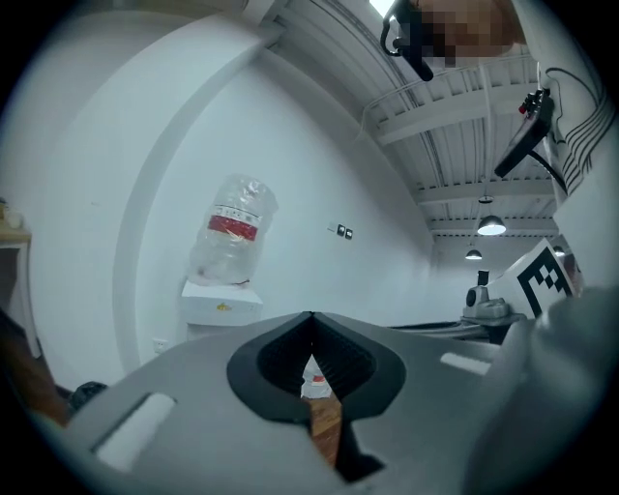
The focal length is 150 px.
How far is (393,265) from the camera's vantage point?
2.100 m

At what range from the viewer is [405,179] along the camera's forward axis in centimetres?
253.7

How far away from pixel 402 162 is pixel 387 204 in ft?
4.432

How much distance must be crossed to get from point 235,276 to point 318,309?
0.829 meters

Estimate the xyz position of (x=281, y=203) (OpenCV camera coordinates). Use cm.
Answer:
(-19.6, -27.8, 93.5)

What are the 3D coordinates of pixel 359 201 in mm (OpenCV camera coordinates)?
(513, -471, 1492)

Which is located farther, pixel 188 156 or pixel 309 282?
pixel 309 282

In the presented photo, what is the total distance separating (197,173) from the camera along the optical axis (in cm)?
60.6

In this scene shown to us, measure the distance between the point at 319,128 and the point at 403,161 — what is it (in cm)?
222.1

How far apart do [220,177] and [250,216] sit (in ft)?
1.317

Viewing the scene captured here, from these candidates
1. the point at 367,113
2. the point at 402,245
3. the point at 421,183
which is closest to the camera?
the point at 367,113

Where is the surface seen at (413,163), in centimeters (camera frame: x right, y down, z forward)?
(202.2, -162.1, 232.9)

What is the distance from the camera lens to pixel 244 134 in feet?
2.429

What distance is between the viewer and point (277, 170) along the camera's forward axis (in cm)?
90.1

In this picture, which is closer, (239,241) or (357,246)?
(239,241)

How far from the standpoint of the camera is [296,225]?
1.011m

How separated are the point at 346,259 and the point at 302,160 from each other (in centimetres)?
94.6

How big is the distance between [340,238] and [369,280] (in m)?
0.744

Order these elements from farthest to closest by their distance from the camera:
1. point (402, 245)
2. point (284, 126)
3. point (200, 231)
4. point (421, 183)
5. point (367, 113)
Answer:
point (421, 183), point (402, 245), point (367, 113), point (284, 126), point (200, 231)

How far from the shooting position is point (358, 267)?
58.60 inches

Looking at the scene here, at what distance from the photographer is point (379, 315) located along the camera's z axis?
6.194 feet

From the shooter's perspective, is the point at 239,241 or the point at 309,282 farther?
the point at 309,282

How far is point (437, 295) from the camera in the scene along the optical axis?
148.26 inches
